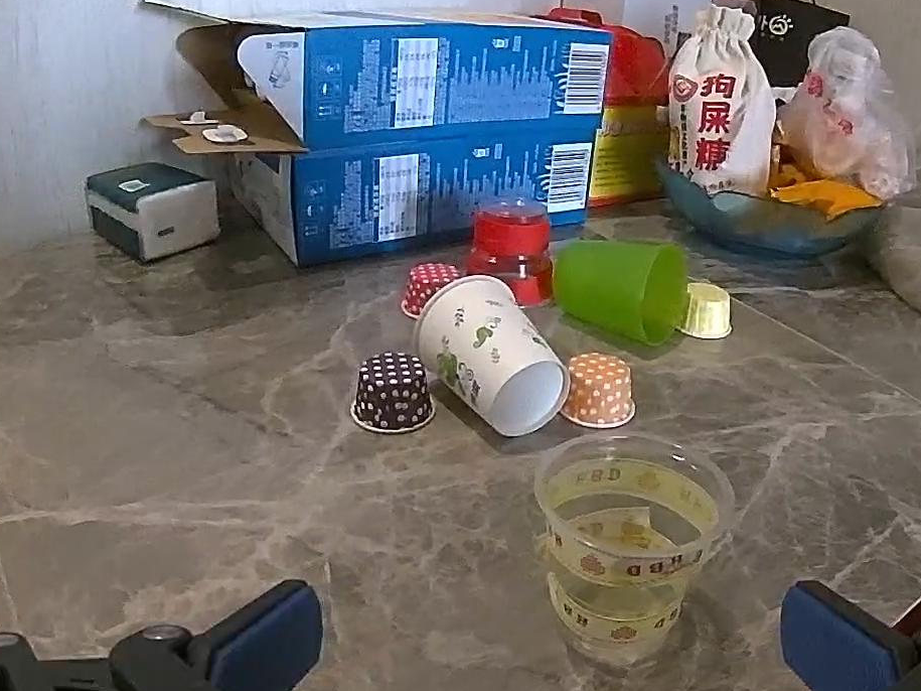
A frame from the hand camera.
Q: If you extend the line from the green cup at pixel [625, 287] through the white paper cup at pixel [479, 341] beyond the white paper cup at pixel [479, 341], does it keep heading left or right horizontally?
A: left
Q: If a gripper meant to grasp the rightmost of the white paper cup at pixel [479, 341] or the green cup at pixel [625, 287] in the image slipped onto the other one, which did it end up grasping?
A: the white paper cup
